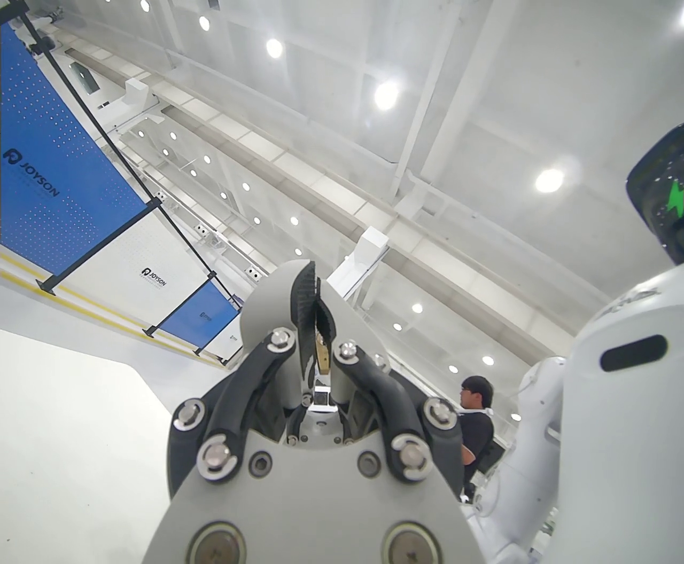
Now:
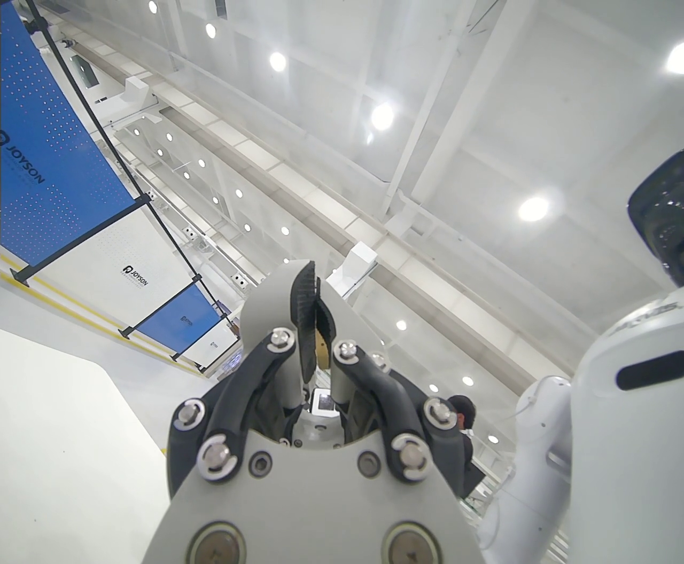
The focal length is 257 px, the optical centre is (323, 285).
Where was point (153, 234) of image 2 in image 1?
[167, 235]
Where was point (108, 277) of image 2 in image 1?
[128, 281]
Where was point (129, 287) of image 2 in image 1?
[148, 288]
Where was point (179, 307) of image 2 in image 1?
[198, 304]
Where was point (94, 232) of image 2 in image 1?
[111, 238]
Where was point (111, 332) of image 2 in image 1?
[136, 332]
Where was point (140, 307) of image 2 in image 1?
[161, 306]
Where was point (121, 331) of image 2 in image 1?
[145, 330]
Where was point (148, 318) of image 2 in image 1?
[169, 316]
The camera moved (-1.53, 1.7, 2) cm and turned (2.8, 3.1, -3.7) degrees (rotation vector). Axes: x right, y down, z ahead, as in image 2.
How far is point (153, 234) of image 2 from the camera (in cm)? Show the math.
In image 1: (167, 235)
Lens distortion: small
Corrected for the turn = (167, 235) rotated by (-2.8, -3.1, 3.7) degrees = (152, 236)
Parallax in y = 236 - 234 = 2 px, too small to triangulate
Depth ~ 249.5 cm
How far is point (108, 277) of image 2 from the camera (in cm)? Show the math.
In image 1: (128, 281)
Lens distortion: too large to triangulate
Depth ~ 241.5 cm
